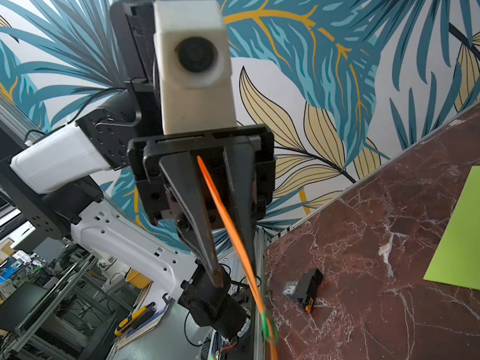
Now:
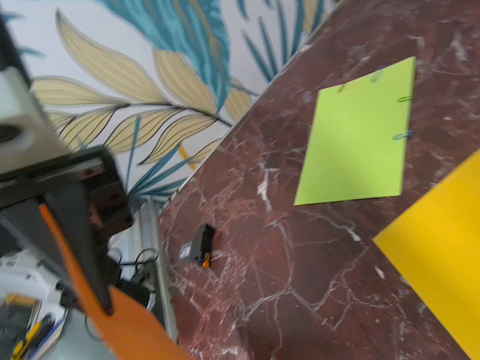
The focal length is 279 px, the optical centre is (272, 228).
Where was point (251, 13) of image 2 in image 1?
[403, 84]
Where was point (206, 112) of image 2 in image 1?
[334, 164]
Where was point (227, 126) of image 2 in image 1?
[351, 181]
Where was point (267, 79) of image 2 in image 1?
[403, 146]
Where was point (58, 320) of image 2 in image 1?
[158, 311]
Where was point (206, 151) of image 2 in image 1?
[324, 199]
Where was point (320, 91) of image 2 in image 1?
[472, 168]
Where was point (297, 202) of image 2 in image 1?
[427, 276]
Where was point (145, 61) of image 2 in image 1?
[295, 114]
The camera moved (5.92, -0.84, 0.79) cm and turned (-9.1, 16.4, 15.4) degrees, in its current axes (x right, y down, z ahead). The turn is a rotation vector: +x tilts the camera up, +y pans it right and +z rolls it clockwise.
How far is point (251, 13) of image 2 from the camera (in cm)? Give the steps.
Same point in image 1: (403, 84)
Lens distortion: small, but non-square pixels can throw off triangulation
Depth by eye: about 60.2 cm
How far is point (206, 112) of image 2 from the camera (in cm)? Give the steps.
Same point in image 1: (334, 164)
Lens distortion: small, but non-square pixels can throw off triangulation
Depth by eye: about 68.0 cm
